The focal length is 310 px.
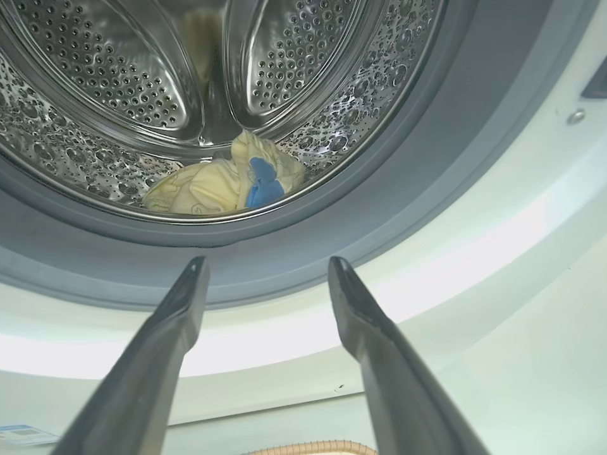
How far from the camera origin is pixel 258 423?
44.8 cm

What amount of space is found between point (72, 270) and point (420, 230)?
0.219 m

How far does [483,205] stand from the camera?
192 millimetres

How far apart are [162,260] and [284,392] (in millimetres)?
236

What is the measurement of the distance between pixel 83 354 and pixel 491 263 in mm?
306

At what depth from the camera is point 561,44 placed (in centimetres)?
12.4

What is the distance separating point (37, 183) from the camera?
0.190 m

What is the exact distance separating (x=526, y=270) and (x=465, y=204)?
0.098 metres

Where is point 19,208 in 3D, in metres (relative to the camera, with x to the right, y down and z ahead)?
(-0.176, -0.011, 0.170)

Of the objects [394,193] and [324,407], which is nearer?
[394,193]

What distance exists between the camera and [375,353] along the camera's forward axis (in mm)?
73

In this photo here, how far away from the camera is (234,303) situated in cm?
22.1

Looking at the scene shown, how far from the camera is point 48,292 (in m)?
0.167

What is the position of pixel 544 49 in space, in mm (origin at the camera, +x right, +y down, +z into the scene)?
(97, -72, 129)

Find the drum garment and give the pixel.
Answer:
(219, 186)

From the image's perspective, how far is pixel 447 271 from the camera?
24.0cm

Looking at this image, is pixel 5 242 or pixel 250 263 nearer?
pixel 5 242

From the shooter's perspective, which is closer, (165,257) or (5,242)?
(5,242)
